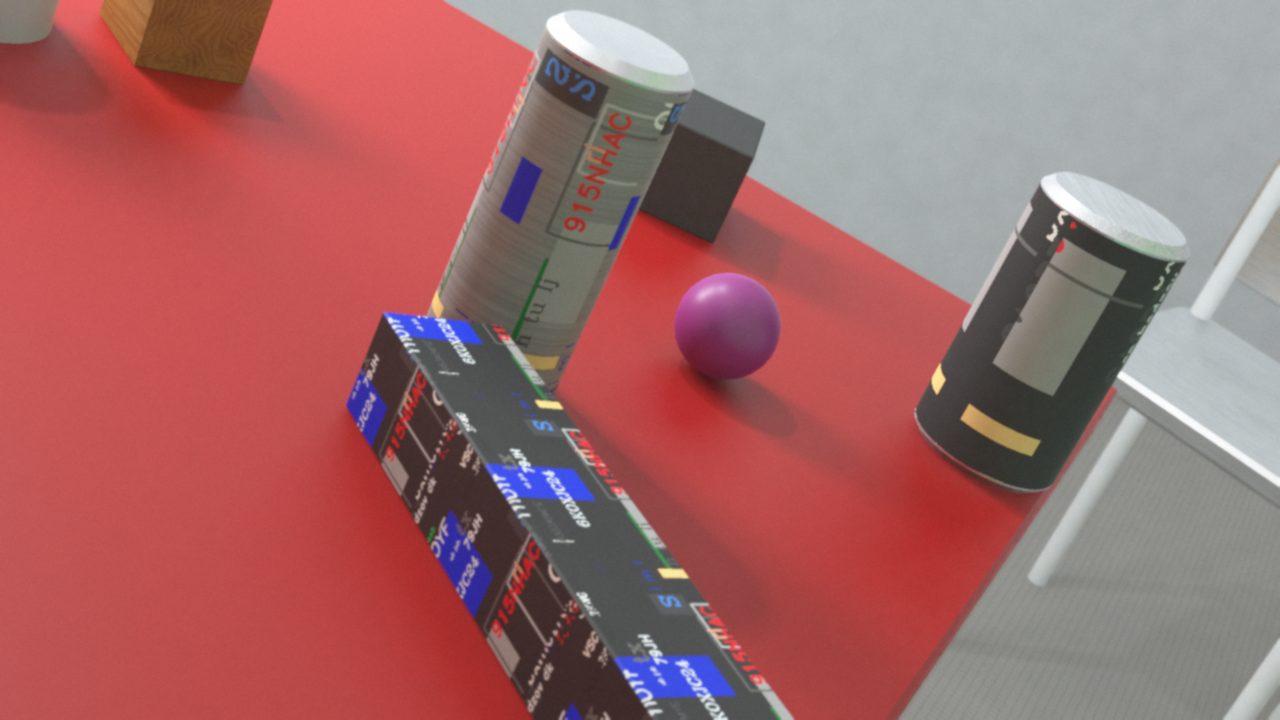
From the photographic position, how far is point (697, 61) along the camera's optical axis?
3.195m

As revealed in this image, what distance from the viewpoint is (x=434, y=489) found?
551mm

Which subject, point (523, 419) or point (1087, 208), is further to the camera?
point (1087, 208)

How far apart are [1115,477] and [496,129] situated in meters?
2.433

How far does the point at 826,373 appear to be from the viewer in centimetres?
79.4

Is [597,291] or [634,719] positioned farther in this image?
[597,291]

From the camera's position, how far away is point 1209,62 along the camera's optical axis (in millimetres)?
3268

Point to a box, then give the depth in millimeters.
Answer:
(703, 166), 860 millimeters

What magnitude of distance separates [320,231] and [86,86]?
0.391 ft

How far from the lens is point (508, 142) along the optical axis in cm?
61.1

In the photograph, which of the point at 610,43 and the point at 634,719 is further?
the point at 610,43

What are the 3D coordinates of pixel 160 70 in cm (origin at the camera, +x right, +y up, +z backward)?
(-20.5, 12.4, -78.2)

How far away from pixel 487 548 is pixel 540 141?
0.147 m

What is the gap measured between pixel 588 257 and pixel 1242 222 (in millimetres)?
1989

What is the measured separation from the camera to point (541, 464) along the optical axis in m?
0.542

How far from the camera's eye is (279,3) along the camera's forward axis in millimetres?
919

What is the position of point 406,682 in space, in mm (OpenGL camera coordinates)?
(-63, -86, -491)

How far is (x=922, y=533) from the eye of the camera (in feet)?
2.286
